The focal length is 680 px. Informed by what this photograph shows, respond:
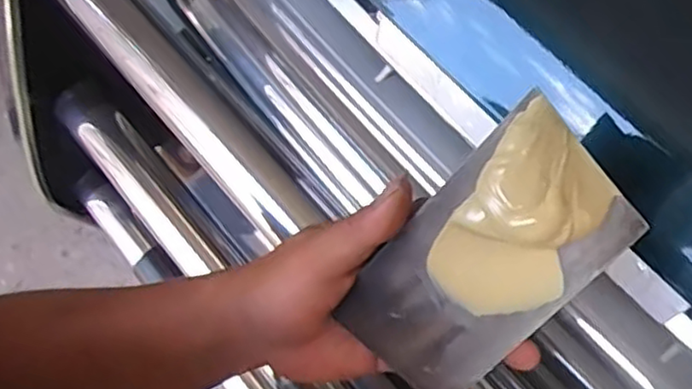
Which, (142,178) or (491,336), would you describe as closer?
(491,336)

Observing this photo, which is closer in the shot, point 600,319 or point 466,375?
point 466,375

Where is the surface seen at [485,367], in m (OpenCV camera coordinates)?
(0.064, 0.079, 0.308)

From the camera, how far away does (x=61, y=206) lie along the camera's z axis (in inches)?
30.96

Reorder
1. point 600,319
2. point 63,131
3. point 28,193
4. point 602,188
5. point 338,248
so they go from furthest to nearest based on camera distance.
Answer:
point 28,193
point 63,131
point 600,319
point 338,248
point 602,188

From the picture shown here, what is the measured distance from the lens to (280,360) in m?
0.344

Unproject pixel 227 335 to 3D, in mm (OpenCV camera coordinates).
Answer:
(-59, 70, 341)

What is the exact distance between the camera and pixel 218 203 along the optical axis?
829 mm

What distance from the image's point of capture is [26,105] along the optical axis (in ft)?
2.222

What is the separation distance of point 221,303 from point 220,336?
17 millimetres

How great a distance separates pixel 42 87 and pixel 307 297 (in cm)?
44.3

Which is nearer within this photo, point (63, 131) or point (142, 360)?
point (142, 360)

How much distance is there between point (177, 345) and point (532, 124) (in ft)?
0.688

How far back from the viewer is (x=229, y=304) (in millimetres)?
336

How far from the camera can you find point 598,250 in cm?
28.2

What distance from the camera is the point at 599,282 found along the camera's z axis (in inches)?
17.12

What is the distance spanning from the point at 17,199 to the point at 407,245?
4.985ft

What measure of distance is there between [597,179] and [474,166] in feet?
0.163

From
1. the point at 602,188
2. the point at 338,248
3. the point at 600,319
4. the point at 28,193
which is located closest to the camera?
the point at 602,188

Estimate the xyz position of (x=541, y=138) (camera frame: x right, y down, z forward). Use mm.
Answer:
(78, -22, 268)

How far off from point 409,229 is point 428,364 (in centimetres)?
6.7

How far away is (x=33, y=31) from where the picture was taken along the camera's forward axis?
0.593 metres

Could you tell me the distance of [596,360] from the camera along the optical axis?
44.2cm
